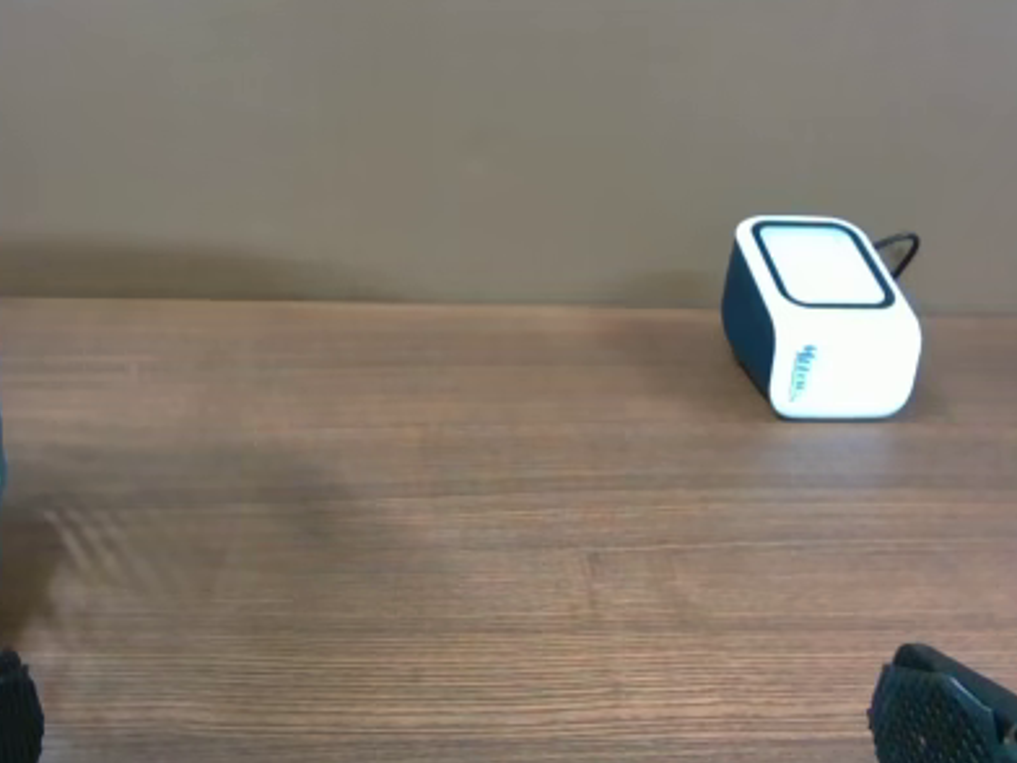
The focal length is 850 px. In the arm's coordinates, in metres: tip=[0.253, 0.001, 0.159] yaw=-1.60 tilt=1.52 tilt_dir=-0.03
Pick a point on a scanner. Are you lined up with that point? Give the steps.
Scanner: at (821, 317)
Spot straight below the gripper: below the image
Error right in the image: about 0.212 m
Error up in the image: about 0.373 m
Image right, in the arm's axes = (cos(yaw), sin(yaw)) = (cos(-1.60), sin(-1.60)) = (-0.029, -1.000)
Image up, in the arm's axes = (-sin(yaw), cos(yaw)) = (1.000, -0.029)
Move = error right * image right + error up * image up = 0.212 * (-0.029, -1.000) + 0.373 * (1.000, -0.029) = (0.367, -0.223) m
Target = tip + move = (0.253, 0.001) + (0.367, -0.223) = (0.620, -0.222) m
Length of the move = sqrt(0.367^2 + (-0.223)^2) = 0.429 m
Lined up (within 0.02 m)? 0.429 >= 0.02, so no
